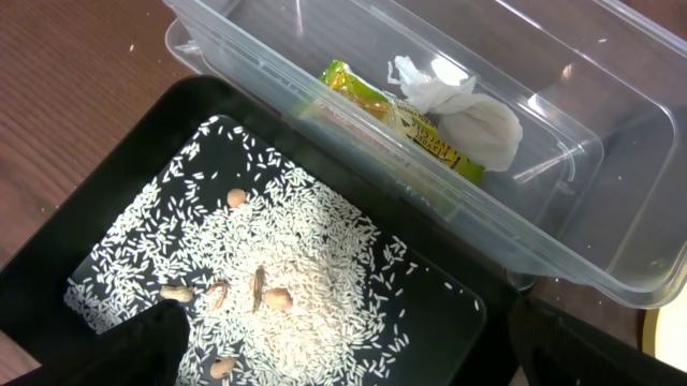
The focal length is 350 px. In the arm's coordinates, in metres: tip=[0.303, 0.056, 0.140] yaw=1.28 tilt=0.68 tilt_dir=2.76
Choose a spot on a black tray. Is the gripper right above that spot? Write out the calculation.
Black tray: at (39, 322)
Going straight down, the gripper lands at: (327, 291)
Gap right in the picture ≈ -0.179 m
Gap up in the picture ≈ -0.020 m
Picture right, in the arm's axes = (cos(yaw), sin(yaw)) = (cos(1.28), sin(1.28)) = (0.287, 0.958)
Picture up, in the arm's axes = (-sin(yaw), cos(yaw)) = (-0.958, 0.287)
Move = gap right · picture right + gap up · picture up = -0.179 · (0.287, 0.958) + (-0.020) · (-0.958, 0.287) = (-0.032, -0.177) m
New position = tip + move = (0.303, 0.056) + (-0.032, -0.177) = (0.271, -0.121) m
Length of the move = √((-0.032)² + (-0.177)²) = 0.180 m
Lined up (within 0.02 m)? 0.180 ≥ 0.02, so no
